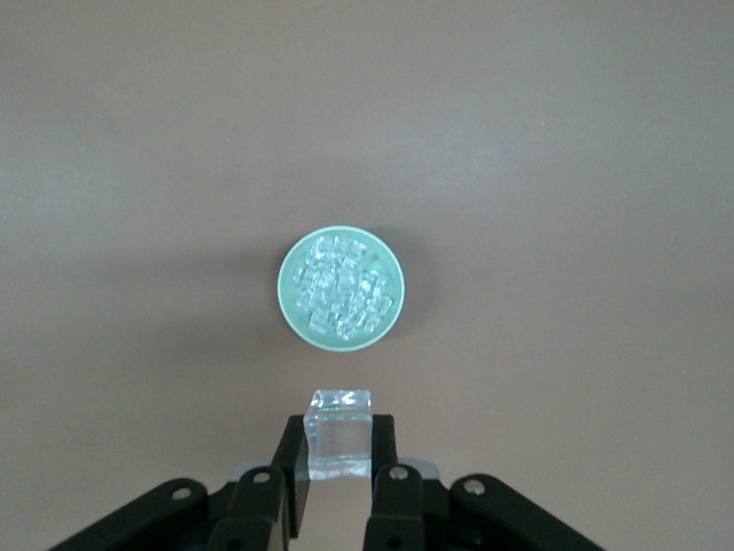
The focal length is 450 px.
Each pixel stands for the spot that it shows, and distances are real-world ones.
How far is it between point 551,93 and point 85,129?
0.520 meters

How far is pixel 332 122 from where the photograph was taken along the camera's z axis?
49.1 cm

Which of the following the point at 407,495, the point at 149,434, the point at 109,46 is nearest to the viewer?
the point at 407,495

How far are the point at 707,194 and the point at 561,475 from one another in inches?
14.91

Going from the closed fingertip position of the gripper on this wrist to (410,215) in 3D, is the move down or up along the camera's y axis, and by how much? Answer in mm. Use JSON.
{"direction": "up", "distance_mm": 130}

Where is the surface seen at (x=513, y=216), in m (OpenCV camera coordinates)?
(0.164, -0.069, 0.506)

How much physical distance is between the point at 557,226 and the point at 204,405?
47.6 cm

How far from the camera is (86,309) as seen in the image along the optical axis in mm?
531

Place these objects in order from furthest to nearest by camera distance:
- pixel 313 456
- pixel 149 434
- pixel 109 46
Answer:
pixel 149 434 → pixel 109 46 → pixel 313 456

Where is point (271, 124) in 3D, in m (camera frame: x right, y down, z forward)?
(-0.109, -0.170, 0.492)

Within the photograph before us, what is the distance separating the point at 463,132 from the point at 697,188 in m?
0.273

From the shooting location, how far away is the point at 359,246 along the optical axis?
49.4 cm

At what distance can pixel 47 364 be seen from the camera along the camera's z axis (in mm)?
544

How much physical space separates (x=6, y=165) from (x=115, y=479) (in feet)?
1.326

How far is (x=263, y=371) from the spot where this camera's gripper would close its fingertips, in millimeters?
400

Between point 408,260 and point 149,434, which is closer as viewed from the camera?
point 408,260

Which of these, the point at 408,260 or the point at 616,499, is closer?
the point at 408,260

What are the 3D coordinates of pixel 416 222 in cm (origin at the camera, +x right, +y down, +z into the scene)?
(5.4, -6.3, 50.8)

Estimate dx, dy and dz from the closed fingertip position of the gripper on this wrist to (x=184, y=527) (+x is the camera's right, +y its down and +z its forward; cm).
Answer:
(-3.3, -0.1, -6.1)

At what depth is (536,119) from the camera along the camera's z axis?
0.487 m

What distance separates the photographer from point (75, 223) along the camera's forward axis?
1.685 feet

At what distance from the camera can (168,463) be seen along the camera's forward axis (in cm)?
56.5

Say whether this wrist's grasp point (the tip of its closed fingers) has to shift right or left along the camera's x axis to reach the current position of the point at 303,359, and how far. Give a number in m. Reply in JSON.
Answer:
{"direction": "left", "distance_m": 0.070}

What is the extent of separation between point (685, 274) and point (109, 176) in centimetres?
67.6

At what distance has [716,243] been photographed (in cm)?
50.7

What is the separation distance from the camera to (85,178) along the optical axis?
0.505 meters

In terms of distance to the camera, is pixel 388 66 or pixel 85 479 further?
pixel 85 479
